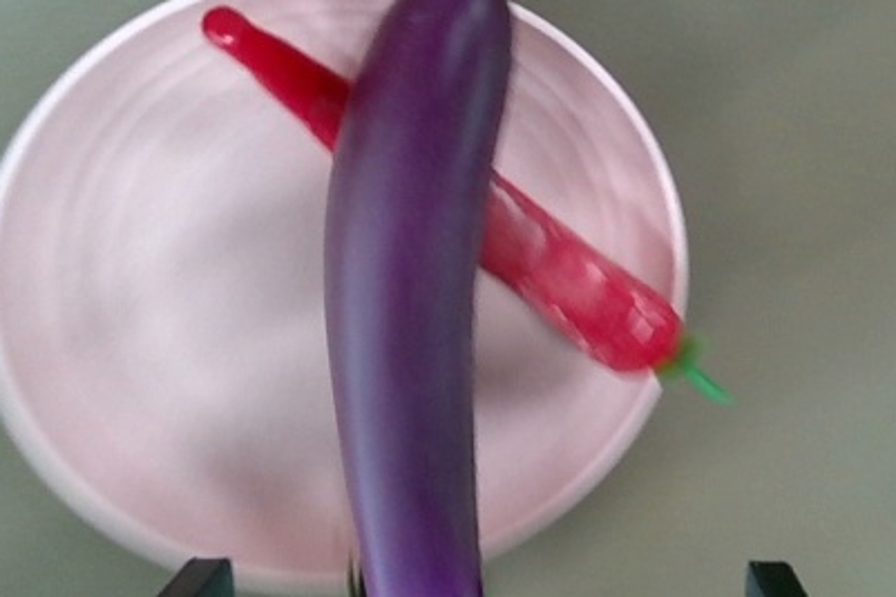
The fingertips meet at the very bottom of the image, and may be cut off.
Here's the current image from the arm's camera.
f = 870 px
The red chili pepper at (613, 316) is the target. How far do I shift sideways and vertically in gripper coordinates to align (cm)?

3.0 centimeters to the right, 3.5 centimeters up

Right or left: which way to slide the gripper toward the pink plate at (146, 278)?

left

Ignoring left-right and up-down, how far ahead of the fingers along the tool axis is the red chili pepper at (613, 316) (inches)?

3.8 inches

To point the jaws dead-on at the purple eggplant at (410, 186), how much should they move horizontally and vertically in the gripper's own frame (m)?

0.023 meters to the left, 0.074 meters up

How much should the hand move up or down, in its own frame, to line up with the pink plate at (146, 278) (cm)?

4.7 centimeters up

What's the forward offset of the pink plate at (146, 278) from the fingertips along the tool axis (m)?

0.091 meters

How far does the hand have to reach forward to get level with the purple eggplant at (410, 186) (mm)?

55 millimeters

